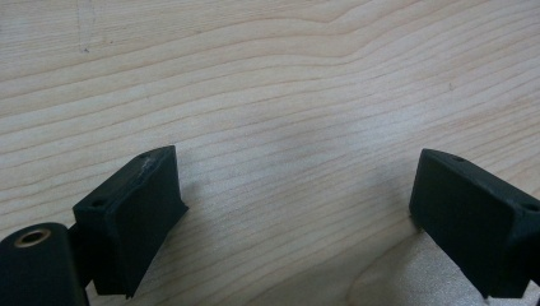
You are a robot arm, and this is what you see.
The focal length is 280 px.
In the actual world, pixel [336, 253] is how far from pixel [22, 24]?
18.7 centimeters
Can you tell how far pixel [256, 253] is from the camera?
9.3 centimeters
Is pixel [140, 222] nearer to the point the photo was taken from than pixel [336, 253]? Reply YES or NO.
YES
